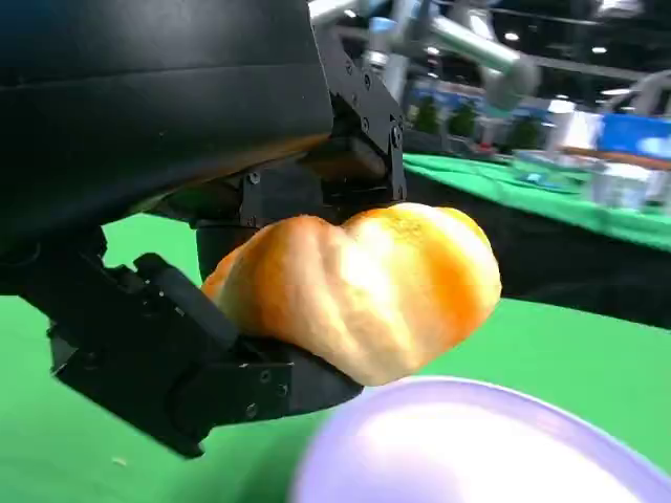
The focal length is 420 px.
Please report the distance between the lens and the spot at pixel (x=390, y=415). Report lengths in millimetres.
The camera is 240mm from the spot at pixel (x=390, y=415).
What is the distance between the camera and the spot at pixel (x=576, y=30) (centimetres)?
Looks like 444.6cm.
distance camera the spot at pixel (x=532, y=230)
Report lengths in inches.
30.8in from the camera.
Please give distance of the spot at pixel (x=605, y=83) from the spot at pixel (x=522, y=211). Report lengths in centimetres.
That's roughly 491.5cm.
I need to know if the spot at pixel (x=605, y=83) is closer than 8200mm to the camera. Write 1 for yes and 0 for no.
1
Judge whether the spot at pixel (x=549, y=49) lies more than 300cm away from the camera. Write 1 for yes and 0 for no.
1
